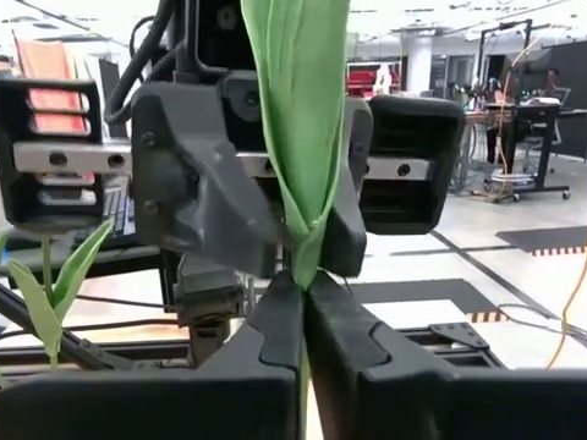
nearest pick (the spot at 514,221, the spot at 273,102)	The spot at 273,102.
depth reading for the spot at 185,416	1.4 inches.
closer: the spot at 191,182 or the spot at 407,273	The spot at 191,182.
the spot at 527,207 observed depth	164.3 inches.
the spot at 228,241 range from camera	4.4 inches.
